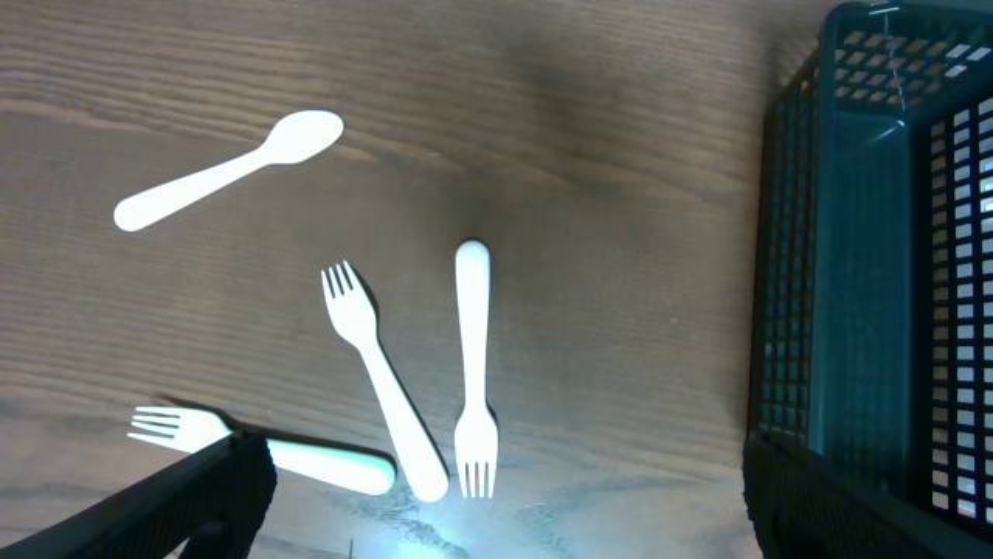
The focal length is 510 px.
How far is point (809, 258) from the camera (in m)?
0.266
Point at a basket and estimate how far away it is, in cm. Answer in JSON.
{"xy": [874, 317], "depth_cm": 32.7}
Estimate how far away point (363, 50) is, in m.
0.353
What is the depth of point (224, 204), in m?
0.333
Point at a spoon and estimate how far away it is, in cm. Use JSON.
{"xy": [304, 132], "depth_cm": 34.0}
